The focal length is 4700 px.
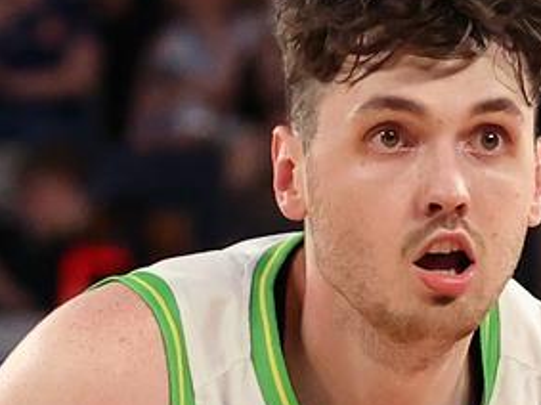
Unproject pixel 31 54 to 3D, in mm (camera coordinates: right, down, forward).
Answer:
(-868, -538, 17096)

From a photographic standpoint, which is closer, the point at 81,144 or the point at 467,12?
the point at 467,12

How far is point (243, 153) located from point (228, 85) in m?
1.03

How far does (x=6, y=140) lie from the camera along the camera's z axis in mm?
16924

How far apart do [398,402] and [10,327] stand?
7.86m

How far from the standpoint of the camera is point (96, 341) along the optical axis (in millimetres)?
5659

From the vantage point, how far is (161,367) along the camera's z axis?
5.71 metres

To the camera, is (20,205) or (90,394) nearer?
(90,394)

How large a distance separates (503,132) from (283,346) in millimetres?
682

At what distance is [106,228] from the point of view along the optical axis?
48.8 feet

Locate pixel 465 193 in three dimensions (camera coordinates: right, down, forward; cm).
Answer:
(22, -1, 533)

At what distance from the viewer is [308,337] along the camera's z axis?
6.01m

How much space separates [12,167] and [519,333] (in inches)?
400

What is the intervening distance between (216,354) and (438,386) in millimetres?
317

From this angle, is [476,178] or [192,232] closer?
[476,178]

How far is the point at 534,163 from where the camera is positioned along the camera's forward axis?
5.61 metres

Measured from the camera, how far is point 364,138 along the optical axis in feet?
17.9

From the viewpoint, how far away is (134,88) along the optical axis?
17058 mm

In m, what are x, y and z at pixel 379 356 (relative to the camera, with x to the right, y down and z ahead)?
(0.14, 0.19, 5.85)

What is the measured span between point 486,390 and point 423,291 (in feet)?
1.87

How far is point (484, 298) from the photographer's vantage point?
5465 mm
